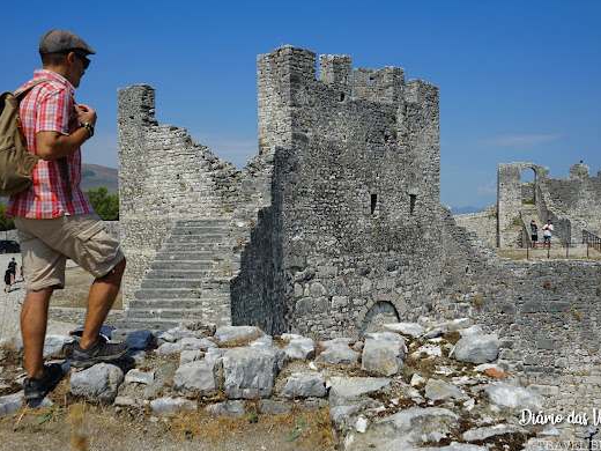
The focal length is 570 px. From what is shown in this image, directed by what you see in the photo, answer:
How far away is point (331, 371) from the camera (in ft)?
18.4

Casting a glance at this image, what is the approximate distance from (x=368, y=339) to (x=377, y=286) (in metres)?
9.55

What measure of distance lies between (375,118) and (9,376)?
1226 cm

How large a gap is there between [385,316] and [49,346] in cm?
1143

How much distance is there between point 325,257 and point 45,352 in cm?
894

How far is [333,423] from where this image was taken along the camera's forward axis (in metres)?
4.70

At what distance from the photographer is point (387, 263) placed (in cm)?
1607

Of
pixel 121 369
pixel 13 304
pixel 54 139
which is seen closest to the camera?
pixel 54 139

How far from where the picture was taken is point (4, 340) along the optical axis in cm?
642

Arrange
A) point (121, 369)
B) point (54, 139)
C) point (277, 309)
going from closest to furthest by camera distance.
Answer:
1. point (54, 139)
2. point (121, 369)
3. point (277, 309)

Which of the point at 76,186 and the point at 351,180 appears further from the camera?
the point at 351,180

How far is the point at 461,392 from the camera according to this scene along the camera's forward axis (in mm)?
5014

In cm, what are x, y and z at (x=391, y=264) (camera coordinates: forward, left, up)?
(1620, -256, -109)

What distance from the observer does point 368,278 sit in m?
15.4

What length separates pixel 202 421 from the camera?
16.0 feet

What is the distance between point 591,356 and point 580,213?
1804 cm

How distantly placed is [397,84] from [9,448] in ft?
47.1

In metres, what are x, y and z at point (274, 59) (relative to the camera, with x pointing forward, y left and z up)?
(13.31, 0.61, 3.87)

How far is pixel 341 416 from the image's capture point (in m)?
4.62

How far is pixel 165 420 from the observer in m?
4.85

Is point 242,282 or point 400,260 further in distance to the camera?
point 400,260

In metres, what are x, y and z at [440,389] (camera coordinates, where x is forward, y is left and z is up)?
(5.06, -1.24, -1.44)

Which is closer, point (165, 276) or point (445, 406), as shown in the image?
point (445, 406)
